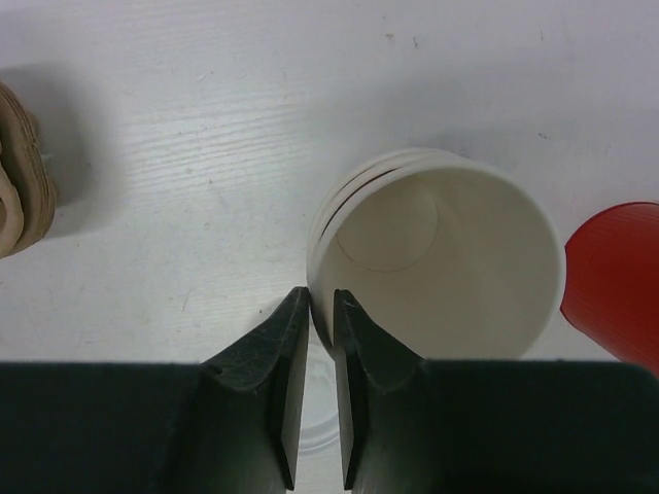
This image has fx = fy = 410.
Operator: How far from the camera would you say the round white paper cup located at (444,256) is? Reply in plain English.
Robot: It's about 23.0 cm away.
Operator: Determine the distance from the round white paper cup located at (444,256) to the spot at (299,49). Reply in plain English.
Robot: Close to 15.4 cm.
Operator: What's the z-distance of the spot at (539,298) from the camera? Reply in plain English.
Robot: Around 16.0 cm.
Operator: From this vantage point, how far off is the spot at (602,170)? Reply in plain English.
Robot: I'd estimate 27.4 cm.
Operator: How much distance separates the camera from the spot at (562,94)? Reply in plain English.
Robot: That's 26.0 cm.
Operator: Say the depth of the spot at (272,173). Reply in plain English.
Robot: About 27.0 cm.
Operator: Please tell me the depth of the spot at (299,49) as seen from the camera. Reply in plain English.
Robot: Looks like 24.9 cm.
